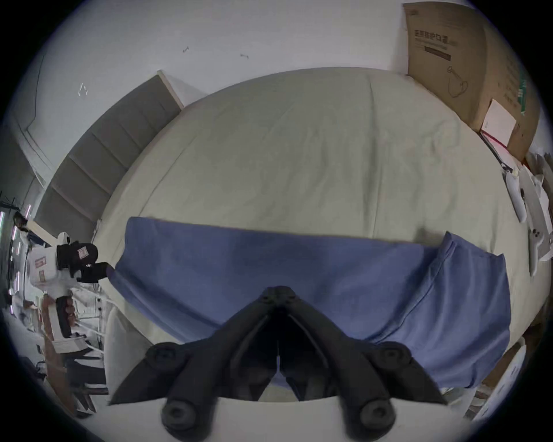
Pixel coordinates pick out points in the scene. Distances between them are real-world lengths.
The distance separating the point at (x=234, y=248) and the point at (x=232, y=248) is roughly 0.4 cm.
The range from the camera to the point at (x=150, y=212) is 30.0 cm.
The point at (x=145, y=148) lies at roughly 63.6 cm from the camera.
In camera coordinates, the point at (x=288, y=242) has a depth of 18.4 cm.
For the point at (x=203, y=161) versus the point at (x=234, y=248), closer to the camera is the point at (x=234, y=248).
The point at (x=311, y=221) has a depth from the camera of 19.2 cm.
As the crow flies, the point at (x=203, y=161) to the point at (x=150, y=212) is 16.9 cm.
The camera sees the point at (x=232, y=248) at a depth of 19.9 cm.
